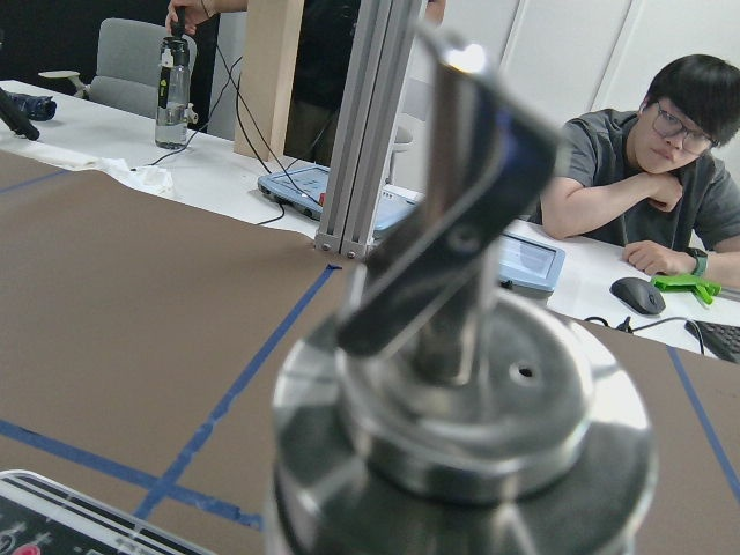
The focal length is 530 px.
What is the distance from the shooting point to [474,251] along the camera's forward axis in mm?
108

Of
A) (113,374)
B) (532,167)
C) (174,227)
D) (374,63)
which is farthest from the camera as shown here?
(174,227)

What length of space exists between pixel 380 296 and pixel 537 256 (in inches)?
36.70

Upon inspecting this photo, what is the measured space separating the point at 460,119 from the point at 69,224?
0.600 m

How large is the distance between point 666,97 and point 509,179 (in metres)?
1.236

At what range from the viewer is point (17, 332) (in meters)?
0.414

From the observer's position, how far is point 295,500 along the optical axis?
115 mm

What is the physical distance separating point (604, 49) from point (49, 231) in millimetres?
2165

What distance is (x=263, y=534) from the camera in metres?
0.297

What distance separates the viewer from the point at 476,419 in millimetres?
119

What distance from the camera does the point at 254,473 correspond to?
342mm

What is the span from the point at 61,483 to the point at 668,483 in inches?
16.69

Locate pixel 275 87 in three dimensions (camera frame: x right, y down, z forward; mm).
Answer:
(-219, -433, 1227)

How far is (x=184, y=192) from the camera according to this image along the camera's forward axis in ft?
3.307

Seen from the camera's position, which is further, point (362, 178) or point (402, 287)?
point (362, 178)

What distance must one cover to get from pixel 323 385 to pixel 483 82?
82 mm

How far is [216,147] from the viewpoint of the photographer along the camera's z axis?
130.8cm

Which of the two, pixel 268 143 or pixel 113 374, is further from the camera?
pixel 268 143

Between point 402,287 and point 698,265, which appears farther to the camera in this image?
point 698,265

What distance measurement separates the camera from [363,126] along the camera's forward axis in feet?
1.894

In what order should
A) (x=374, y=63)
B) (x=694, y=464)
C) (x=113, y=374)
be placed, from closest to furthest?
(x=113, y=374) < (x=694, y=464) < (x=374, y=63)

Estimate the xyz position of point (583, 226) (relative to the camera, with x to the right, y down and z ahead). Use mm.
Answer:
(466, -109, 1177)

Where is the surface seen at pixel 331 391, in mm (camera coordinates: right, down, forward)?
(-10, 29, 135)
